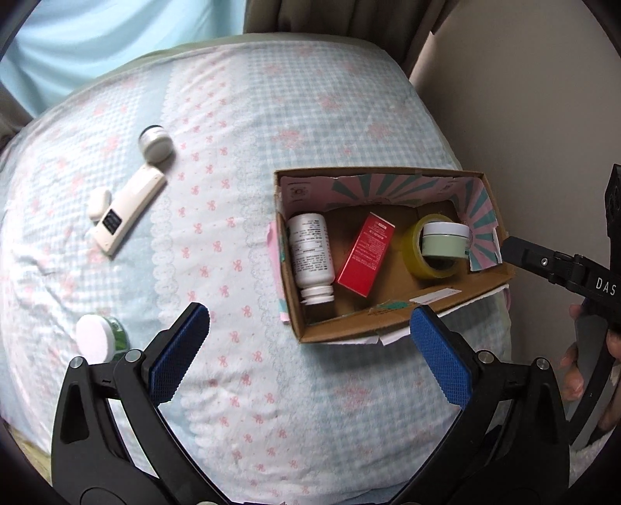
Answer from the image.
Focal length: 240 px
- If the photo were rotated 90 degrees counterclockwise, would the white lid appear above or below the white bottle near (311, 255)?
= above
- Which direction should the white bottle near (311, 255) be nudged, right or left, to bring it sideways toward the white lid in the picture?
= right
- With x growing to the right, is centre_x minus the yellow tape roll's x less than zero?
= yes
